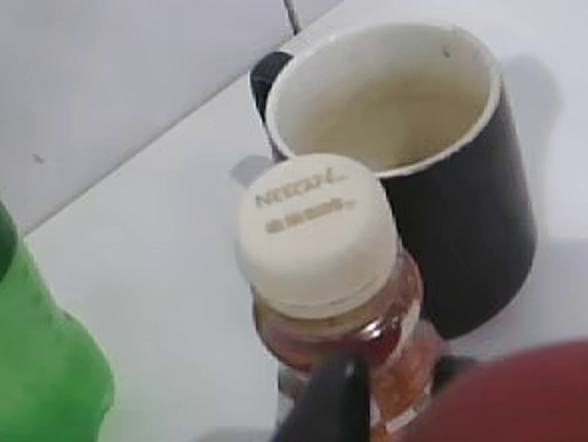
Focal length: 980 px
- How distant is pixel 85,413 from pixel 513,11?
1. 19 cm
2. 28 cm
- 2
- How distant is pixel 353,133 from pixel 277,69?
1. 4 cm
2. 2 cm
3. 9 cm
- 1
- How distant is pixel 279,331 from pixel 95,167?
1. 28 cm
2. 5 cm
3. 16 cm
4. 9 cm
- 1
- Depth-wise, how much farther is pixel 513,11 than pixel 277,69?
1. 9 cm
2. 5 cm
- 1
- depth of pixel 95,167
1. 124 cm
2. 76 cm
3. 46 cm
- 3
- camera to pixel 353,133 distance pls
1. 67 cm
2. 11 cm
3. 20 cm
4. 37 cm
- 4
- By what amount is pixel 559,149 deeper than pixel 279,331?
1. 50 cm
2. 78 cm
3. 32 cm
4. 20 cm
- 4
